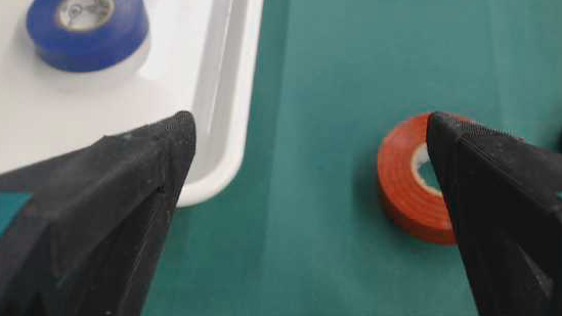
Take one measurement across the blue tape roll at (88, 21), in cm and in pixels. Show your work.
Actual size ≈ 7.3 cm
Edge pixels: (30, 36), (144, 8)
Size in the image = √((144 − 30)² + (36 − 8)²) = 117 px
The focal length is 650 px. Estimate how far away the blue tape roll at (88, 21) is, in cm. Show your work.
Distance = focal length × actual size / size in the image = 650 × 7.3 / 117 = 40.6 cm
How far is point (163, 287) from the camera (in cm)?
33.5
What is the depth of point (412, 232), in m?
0.348
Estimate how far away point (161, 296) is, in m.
0.332
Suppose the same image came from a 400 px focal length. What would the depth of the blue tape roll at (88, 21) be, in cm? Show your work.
Distance = focal length × actual size / size in the image = 400 × 7.3 / 117 = 25.0 cm
